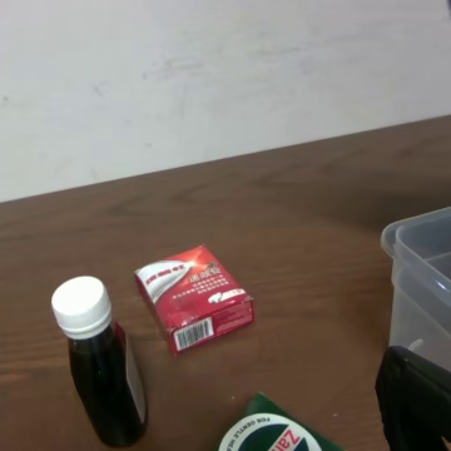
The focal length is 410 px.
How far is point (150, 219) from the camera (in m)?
0.499
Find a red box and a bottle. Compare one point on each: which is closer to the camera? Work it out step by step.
Red box: at (198, 300), depth ≈ 31.6 cm
Bottle: at (105, 376), depth ≈ 23.1 cm
Depths: 23.1 < 31.6
Closer: bottle
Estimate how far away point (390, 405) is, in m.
0.090
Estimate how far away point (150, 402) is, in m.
0.284
